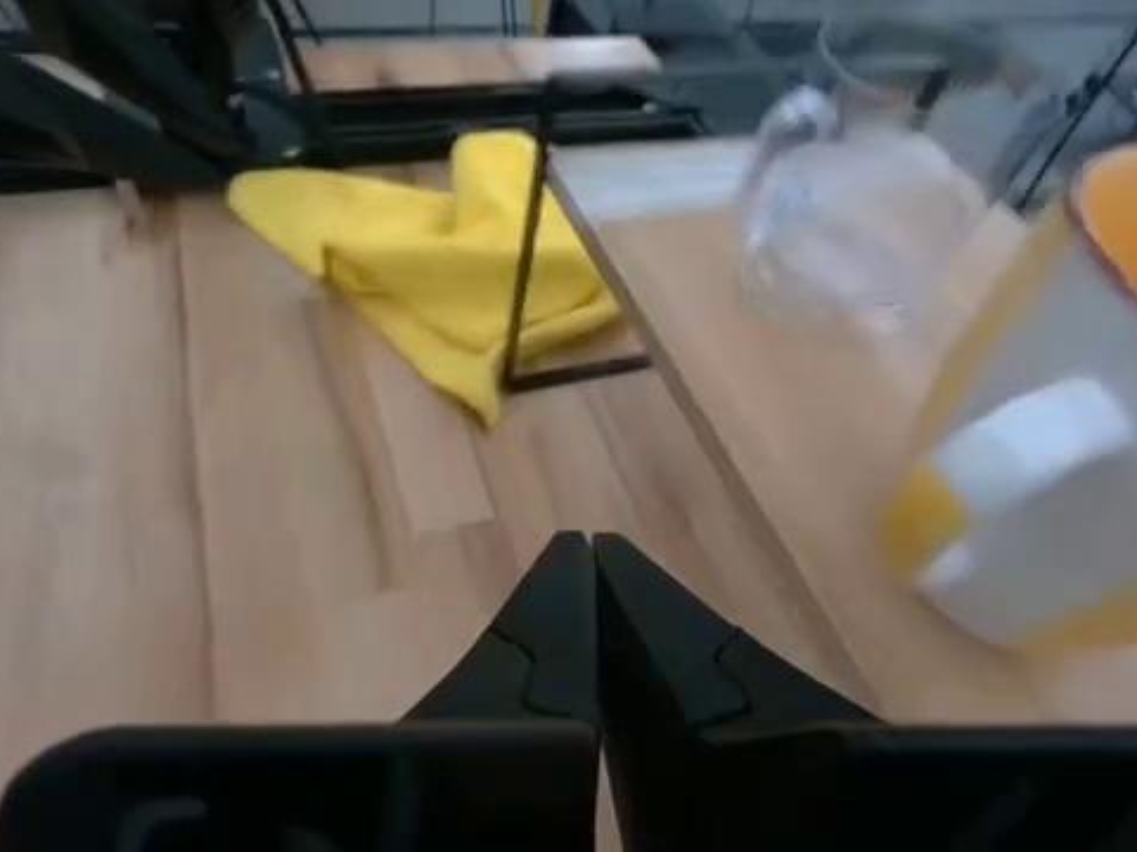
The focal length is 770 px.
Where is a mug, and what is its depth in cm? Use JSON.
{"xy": [1088, 517], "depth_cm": 15.4}
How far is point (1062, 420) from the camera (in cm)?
14.7
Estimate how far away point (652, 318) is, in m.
0.26
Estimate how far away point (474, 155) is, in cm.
49.6
